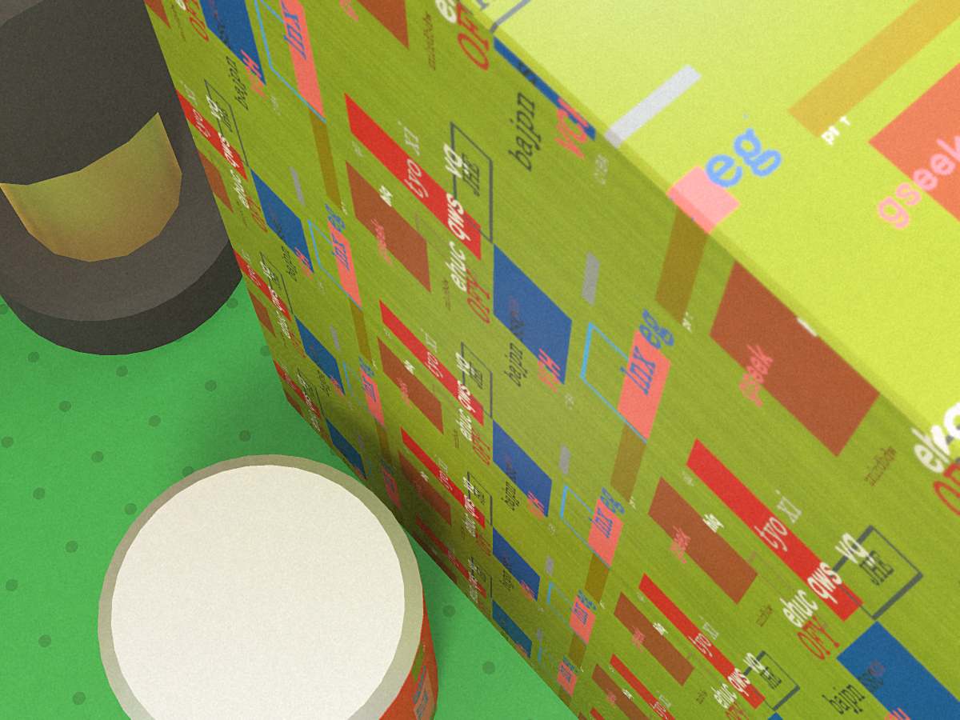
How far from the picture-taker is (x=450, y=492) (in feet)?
1.168

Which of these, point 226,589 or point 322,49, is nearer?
point 322,49

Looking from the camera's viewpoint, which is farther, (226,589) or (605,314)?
(226,589)

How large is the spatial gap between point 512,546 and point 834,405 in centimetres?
19.0

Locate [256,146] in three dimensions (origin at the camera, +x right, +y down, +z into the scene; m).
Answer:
(-0.042, -0.040, 0.281)

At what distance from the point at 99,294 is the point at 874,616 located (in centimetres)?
31.0

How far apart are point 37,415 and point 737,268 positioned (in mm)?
358

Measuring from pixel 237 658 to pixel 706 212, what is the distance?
0.685 feet

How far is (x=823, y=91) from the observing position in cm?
15.9

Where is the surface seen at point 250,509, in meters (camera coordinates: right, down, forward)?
(-0.053, 0.034, 0.342)

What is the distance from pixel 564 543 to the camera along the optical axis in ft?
0.976

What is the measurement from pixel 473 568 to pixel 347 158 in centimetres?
18.7

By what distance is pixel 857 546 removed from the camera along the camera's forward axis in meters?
0.178

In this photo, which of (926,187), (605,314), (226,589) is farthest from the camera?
(226,589)

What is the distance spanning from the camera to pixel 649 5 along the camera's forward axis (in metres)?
0.163

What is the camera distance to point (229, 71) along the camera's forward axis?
261 millimetres

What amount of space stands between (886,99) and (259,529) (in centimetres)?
21.5

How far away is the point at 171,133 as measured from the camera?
46.7 centimetres

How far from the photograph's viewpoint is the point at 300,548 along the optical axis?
1.111 ft

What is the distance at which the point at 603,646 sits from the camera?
0.334m

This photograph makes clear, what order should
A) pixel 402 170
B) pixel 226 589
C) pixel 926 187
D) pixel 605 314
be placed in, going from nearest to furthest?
pixel 926 187 → pixel 605 314 → pixel 402 170 → pixel 226 589

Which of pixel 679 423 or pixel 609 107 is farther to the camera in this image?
pixel 679 423

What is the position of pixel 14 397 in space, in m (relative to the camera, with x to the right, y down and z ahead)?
(-0.148, 0.012, 0.471)
